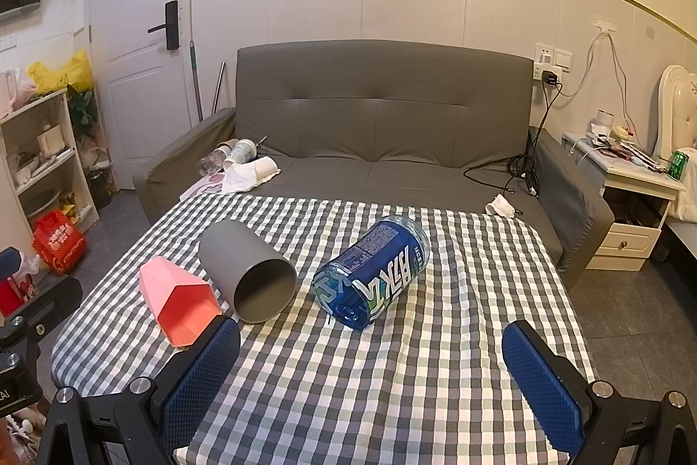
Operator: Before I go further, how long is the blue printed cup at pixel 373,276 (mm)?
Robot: 122 millimetres or so.
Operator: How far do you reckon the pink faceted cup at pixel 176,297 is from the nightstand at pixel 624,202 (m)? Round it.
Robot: I'd say 1.52 metres.
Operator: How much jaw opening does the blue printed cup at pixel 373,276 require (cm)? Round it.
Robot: I'd estimate 6 centimetres.
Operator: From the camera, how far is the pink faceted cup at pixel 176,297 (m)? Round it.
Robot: About 0.23 metres.
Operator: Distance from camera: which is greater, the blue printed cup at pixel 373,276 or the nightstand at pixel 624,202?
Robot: The nightstand is further away.
